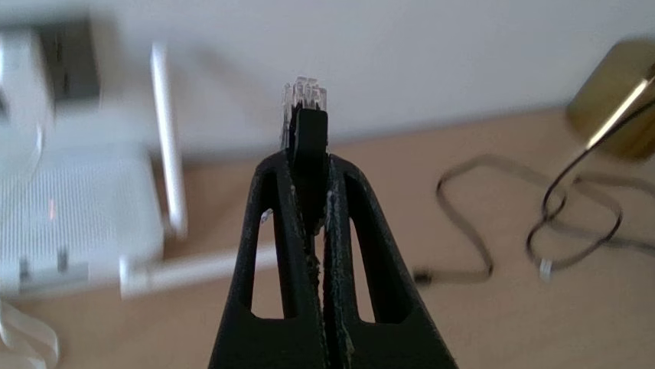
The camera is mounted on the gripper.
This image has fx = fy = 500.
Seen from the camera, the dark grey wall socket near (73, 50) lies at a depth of 0.379 m.
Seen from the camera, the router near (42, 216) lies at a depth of 0.445 m.
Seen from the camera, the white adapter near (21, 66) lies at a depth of 0.349 m.
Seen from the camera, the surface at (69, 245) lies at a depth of 0.434 m.
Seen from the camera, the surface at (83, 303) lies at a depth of 0.423 m.
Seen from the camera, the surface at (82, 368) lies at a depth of 0.388 m.
